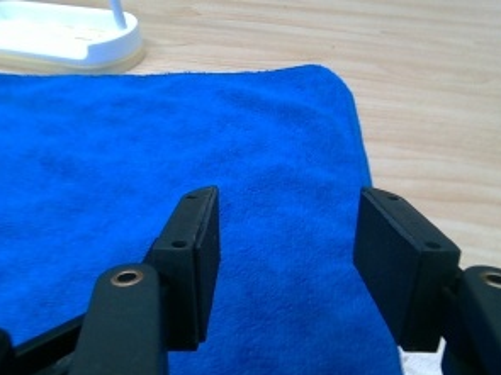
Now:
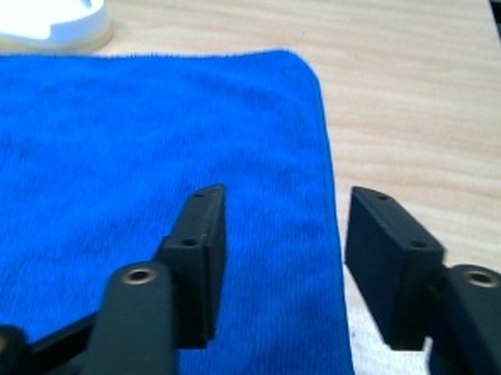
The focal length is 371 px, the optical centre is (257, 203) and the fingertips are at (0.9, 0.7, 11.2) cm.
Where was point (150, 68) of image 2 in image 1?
[184, 86]
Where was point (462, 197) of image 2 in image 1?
out of view
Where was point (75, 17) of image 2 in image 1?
[111, 38]
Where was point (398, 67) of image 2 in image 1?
[432, 79]
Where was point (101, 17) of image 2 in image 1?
[135, 37]
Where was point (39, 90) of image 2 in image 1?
[77, 111]
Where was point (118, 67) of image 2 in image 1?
[152, 85]
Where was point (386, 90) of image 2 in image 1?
[422, 104]
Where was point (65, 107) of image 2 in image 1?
[102, 127]
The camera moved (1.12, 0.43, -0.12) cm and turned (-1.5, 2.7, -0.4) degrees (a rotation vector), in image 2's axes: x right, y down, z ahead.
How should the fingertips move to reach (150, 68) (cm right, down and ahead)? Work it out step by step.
In image 1: (184, 86)
Lens distortion: small
With the camera's turn undone = (184, 86) rotated by (1.5, -2.7, 0.4) degrees = (166, 73)
Parallax in x = 166 - 150 = 16 px
Pixels from centre = 166 - 257 = -91 px
Depth = (focal length × move right - pixels from centre × move ahead) / parallax = (371 × 1.12 - (-91) × (-0.12)) / 16 = (415.52 - 10.92) / 16 = 404.6 / 16 = 25.3 cm
Right of the camera = (x - centre x) × depth / focal length = (150 - 257) × 25.3 / 371 = -7.3 cm
Down from the camera = (y - centre y) × depth / focal length = (68 - 203) × 25.3 / 371 = -9.2 cm
From the fingertips = (right, down, depth) - fingertips = (-7.3, -9.2, 25.3) - (0.9, 0.7, 11.2) = (-8.2, -9.9, 14.1) cm
Between the fingers? no
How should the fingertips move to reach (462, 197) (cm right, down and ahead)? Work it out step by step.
In image 1: out of view, so can't triangulate
Depth ≈ 18.7 cm
Right of the camera = (x - centre x) × depth / focal length = (462 - 257) × 18.7 / 371 = 10.3 cm
Down from the camera = (y - centre y) × depth / focal length = (197 - 203) × 18.7 / 371 = -0.3 cm
From the fingertips = (right, down, depth) - fingertips = (10.3, -0.3, 18.7) - (0.9, 0.7, 11.2) = (9.4, -1.0, 7.5) cm
Between the fingers? no
